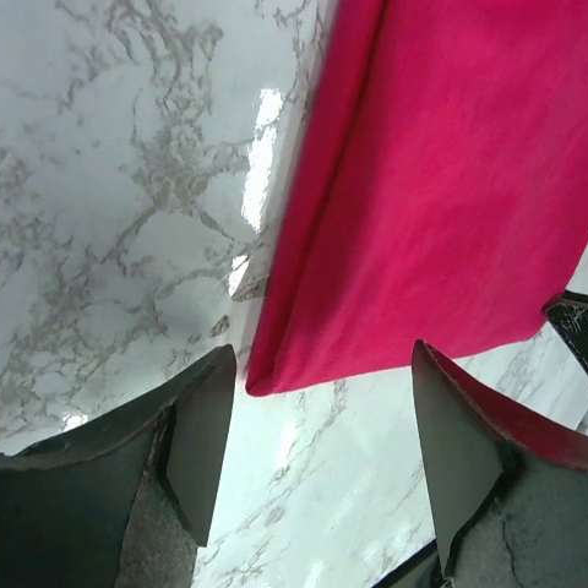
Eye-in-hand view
The red cloth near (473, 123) lies to the gripper's right.
The forward offset of the red cloth from the gripper's fingertips along the tool axis is 0.07 m.
